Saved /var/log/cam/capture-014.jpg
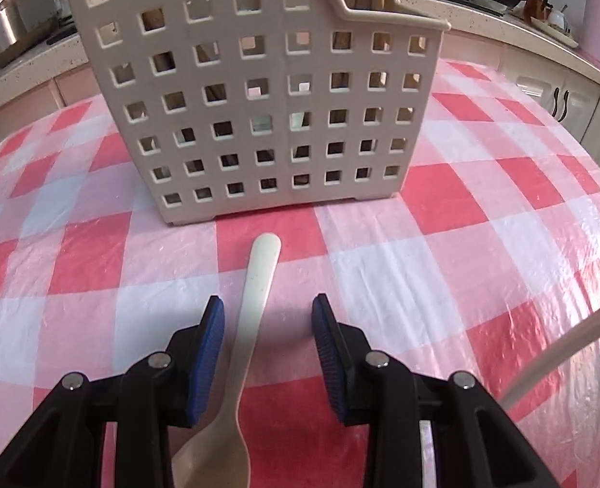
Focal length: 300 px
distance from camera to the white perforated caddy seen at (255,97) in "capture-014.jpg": 108 millimeters
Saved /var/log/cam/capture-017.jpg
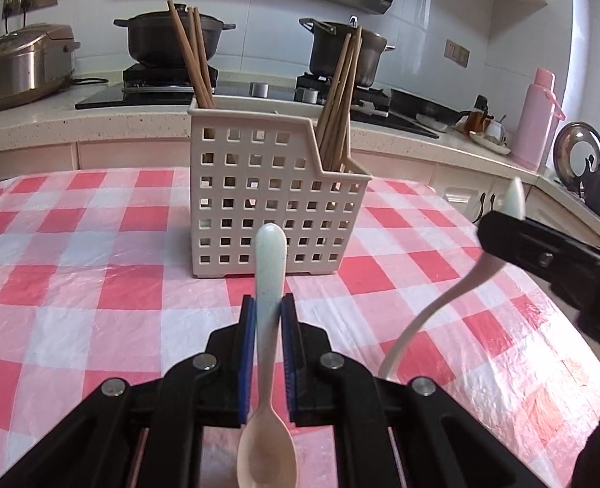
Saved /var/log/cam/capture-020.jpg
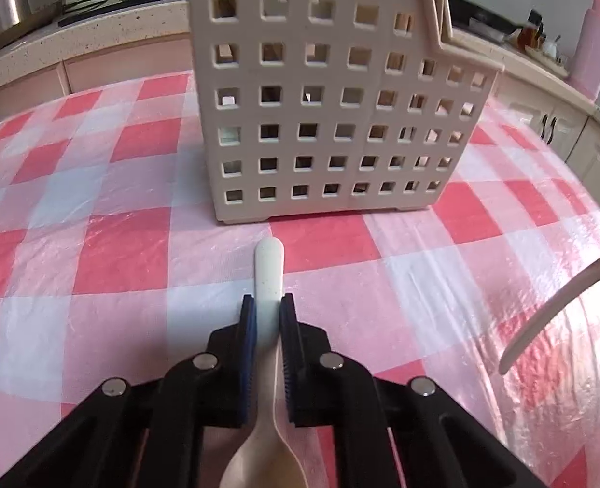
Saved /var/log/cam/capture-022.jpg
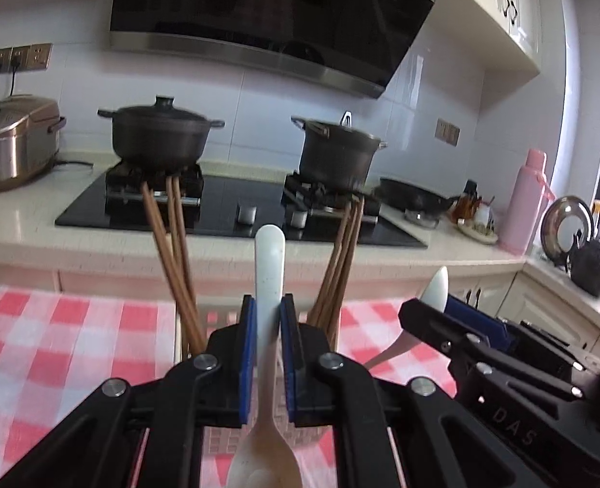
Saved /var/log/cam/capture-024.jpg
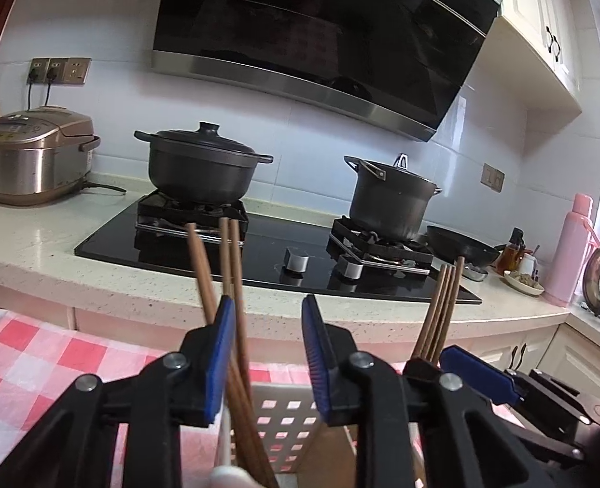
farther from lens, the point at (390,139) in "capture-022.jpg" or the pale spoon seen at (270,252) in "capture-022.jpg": The point at (390,139) in "capture-022.jpg"
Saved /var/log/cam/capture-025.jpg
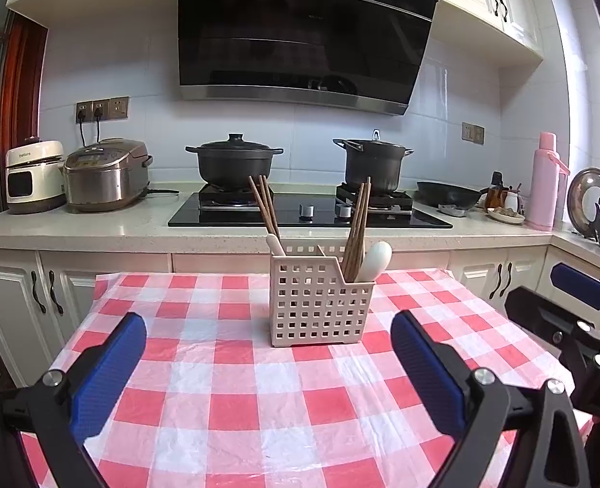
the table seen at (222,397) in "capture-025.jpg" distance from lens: 319 millimeters
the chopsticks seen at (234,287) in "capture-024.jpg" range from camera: 170 millimeters
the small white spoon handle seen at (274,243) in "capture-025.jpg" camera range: 417 millimeters
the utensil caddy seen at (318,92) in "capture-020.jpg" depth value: 109 millimeters
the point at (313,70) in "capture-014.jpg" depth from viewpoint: 101 millimeters
